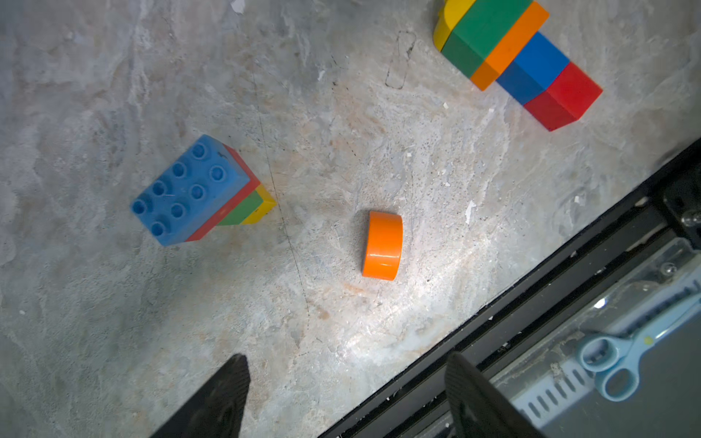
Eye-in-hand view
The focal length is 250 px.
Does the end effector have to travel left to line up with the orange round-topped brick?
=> no
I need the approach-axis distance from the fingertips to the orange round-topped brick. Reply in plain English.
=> Along where the gripper points, the separation between its tips and the orange round-topped brick is 13.7 centimetres.
